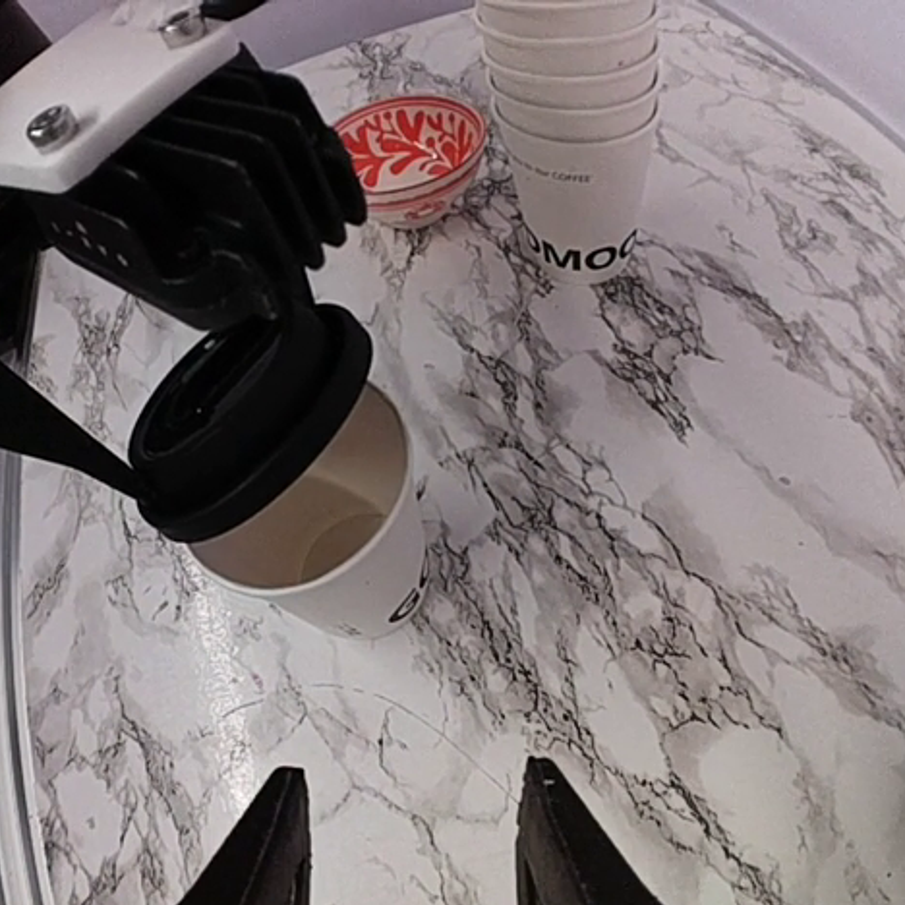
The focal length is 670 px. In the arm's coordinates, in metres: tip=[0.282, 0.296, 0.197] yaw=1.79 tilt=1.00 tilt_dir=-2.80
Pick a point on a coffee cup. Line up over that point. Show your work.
Coffee cup: at (596, 91)
Spot straight below the gripper: (495, 808)
Offset right in the picture ≈ 0.077 m
Offset up in the picture ≈ 0.260 m
Picture right, in the arm's axes = (cos(yaw), sin(yaw)) = (cos(1.79), sin(1.79)) = (-0.217, 0.976)
Picture up, in the arm's axes = (-sin(yaw), cos(yaw)) = (-0.976, -0.217)
Move = offset right × picture right + offset up × picture up = 0.077 × (-0.217, 0.976) + 0.260 × (-0.976, -0.217) = (-0.270, 0.019) m
New position = tip + move = (0.282, 0.296) + (-0.270, 0.019) = (0.012, 0.315) m
Distance to move = √((-0.270)² + 0.019²) = 0.271 m
Lined up already (within 0.02 m)? 0.271 ≥ 0.02, so no
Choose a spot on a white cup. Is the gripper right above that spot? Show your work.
White cup: at (333, 552)
Spot straight below the gripper: (495, 808)
Offset right in the picture ≈ -0.042 m
Offset up in the picture ≈ 0.082 m
Picture right, in the arm's axes = (cos(yaw), sin(yaw)) = (cos(1.79), sin(1.79)) = (-0.217, 0.976)
Picture up, in the arm's axes = (-sin(yaw), cos(yaw)) = (-0.976, -0.217)
Move = offset right × picture right + offset up × picture up = -0.042 × (-0.217, 0.976) + 0.082 × (-0.976, -0.217) = (-0.071, -0.059) m
New position = tip + move = (0.282, 0.296) + (-0.071, -0.059) = (0.211, 0.237) m
Distance to move = √((-0.071)² + (-0.059)²) = 0.092 m
Lined up (within 0.02 m)? 0.092 ≥ 0.02, so no
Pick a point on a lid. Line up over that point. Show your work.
Lid: at (263, 391)
Spot straight below the gripper: (495, 808)
Offset right in the picture ≈ -0.040 m
Offset up in the picture ≈ 0.096 m
Picture right, in the arm's axes = (cos(yaw), sin(yaw)) = (cos(1.79), sin(1.79)) = (-0.217, 0.976)
Picture up, in the arm's axes = (-sin(yaw), cos(yaw)) = (-0.976, -0.217)
Move = offset right × picture right + offset up × picture up = -0.040 × (-0.217, 0.976) + 0.096 × (-0.976, -0.217) = (-0.085, -0.060) m
New position = tip + move = (0.282, 0.296) + (-0.085, -0.060) = (0.197, 0.236) m
Distance to move = √((-0.085)² + (-0.060)²) = 0.104 m
Lined up already (within 0.02 m)? 0.104 ≥ 0.02, so no
